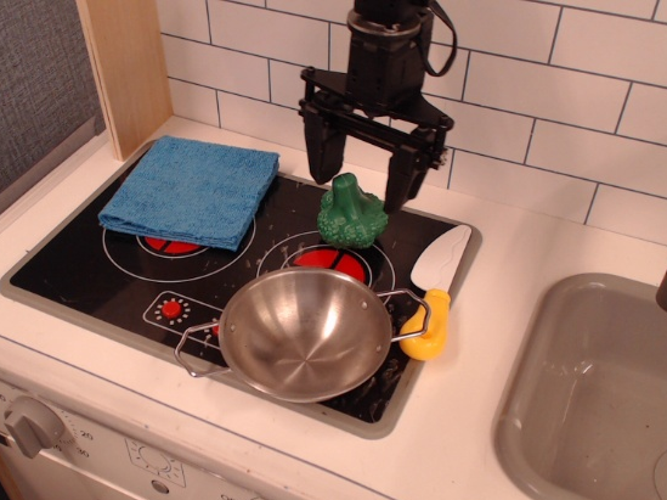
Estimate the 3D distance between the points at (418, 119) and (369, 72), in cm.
3.8
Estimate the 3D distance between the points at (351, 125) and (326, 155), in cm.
3.0
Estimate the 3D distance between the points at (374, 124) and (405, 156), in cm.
3.4
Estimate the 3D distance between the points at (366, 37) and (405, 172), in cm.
7.9
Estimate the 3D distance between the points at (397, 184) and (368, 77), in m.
0.06
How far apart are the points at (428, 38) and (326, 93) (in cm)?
7.0
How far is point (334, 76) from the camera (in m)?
0.45
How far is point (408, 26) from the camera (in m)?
0.40
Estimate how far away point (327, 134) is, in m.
0.46
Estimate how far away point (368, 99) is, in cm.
42.3
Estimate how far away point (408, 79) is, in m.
0.43
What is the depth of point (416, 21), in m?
0.40
